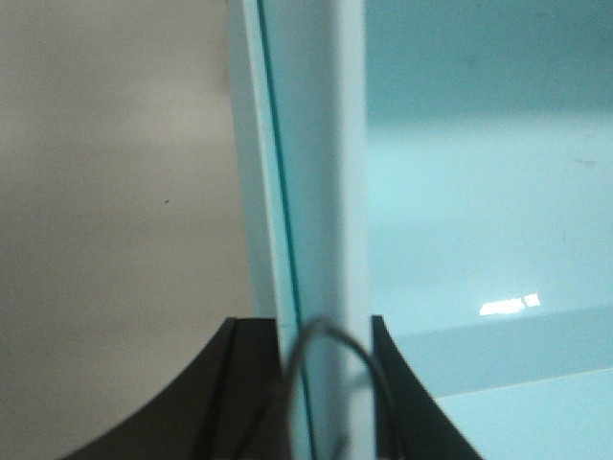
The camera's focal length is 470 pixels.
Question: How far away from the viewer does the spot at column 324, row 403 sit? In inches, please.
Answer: About 3.3 inches.

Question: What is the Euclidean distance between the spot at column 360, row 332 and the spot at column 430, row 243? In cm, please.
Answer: About 14.9 centimeters, straight-line.

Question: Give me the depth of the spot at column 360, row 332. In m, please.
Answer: The depth is 0.079 meters.

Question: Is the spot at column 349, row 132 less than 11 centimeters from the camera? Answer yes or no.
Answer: Yes.

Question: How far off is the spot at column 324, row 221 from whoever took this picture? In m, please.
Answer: Roughly 0.077 meters from the viewpoint.

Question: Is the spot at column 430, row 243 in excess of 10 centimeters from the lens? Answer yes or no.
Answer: Yes.

